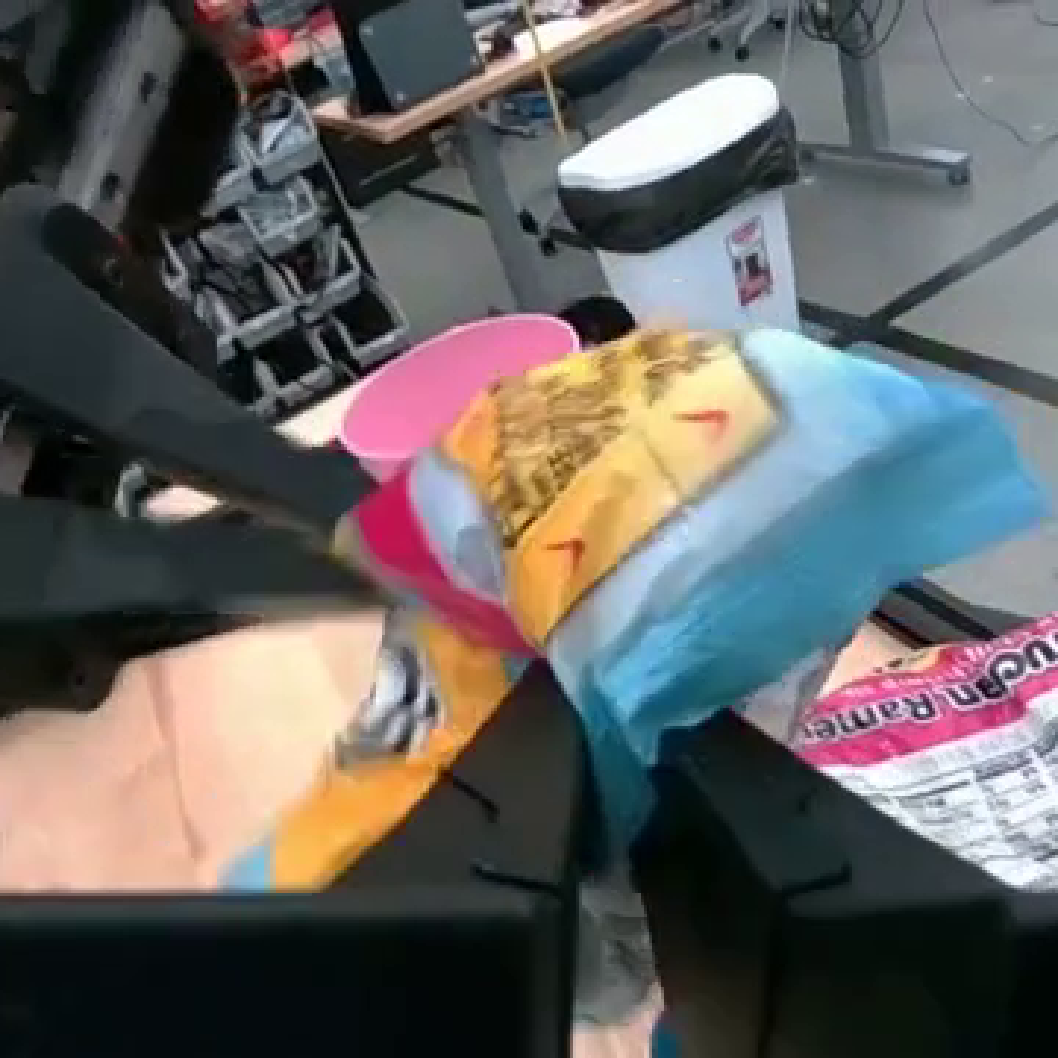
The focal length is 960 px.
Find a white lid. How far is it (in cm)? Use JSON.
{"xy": [724, 107], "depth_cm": 182.6}
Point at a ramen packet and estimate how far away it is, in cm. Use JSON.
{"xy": [659, 518], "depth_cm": 9.0}
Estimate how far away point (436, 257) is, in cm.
330.7
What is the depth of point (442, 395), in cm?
60.0
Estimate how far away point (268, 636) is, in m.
0.552
